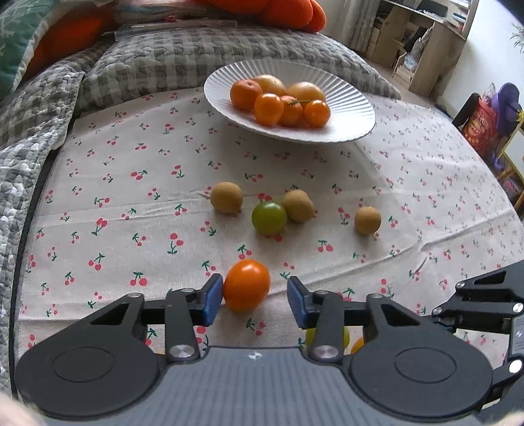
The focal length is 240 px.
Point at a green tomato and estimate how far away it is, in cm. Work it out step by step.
Location: (269, 218)
Endpoints: (251, 219), (287, 219)
Span in pixels = 287 − 251 = 36 px
True span ≈ 2.8 cm
Depth = focal length × true span ÷ span in pixels = 240 × 2.8 ÷ 36 = 18.7 cm
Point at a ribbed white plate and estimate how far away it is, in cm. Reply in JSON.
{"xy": [344, 98], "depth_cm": 28.9}
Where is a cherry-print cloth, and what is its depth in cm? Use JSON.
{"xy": [137, 203], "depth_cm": 20.3}
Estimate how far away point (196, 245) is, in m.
0.19
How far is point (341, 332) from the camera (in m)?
0.07
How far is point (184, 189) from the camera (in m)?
0.22
